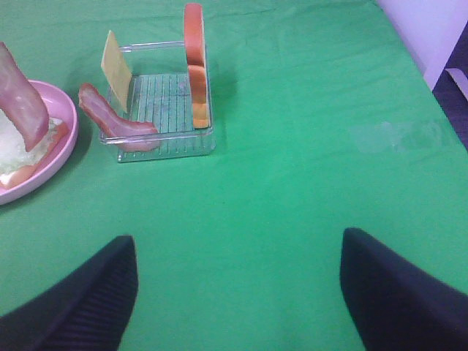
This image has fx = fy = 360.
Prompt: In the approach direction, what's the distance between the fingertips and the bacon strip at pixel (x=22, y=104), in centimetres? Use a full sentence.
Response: Only counting the approach direction, the bacon strip at pixel (x=22, y=104) is forward of the fingertip plane by 28.4 centimetres.

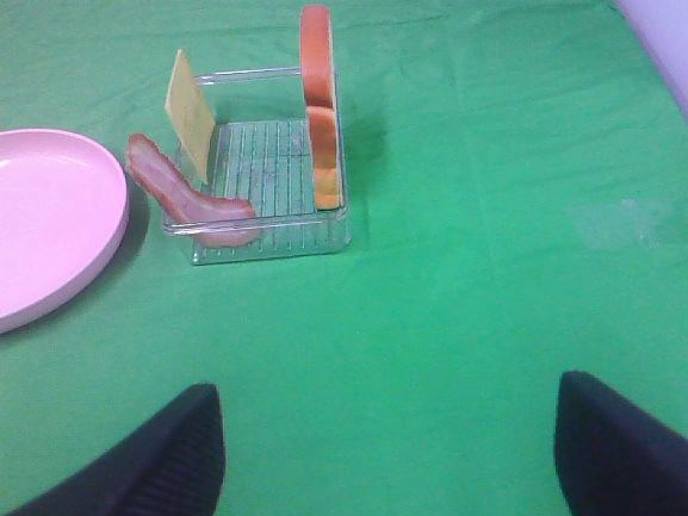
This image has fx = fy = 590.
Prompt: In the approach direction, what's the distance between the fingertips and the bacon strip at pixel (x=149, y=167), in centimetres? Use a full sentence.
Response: Only counting the approach direction, the bacon strip at pixel (x=149, y=167) is forward of the fingertip plane by 31.3 centimetres.

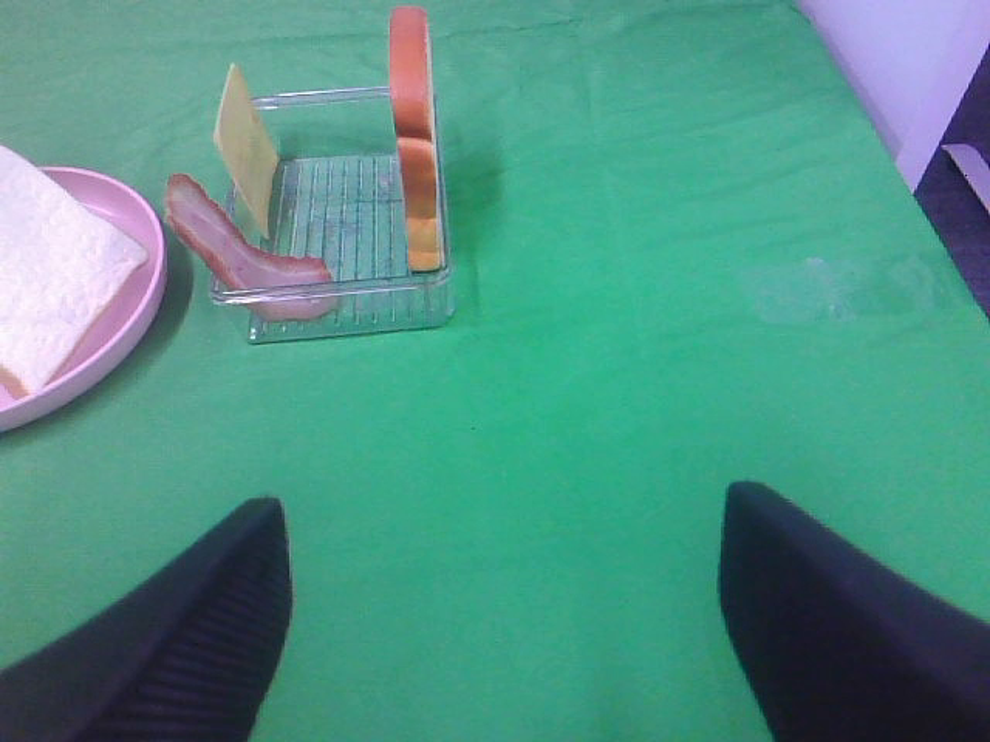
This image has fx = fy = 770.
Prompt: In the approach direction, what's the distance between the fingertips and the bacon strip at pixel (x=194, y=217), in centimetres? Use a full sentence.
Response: Only counting the approach direction, the bacon strip at pixel (x=194, y=217) is forward of the fingertip plane by 31.3 centimetres.

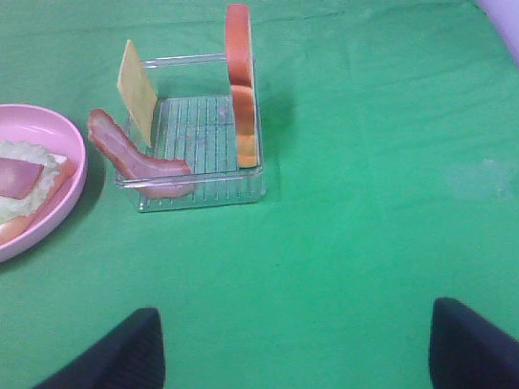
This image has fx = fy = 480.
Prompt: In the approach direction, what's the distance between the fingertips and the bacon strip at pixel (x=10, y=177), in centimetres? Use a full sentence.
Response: Only counting the approach direction, the bacon strip at pixel (x=10, y=177) is forward of the fingertip plane by 33.4 centimetres.

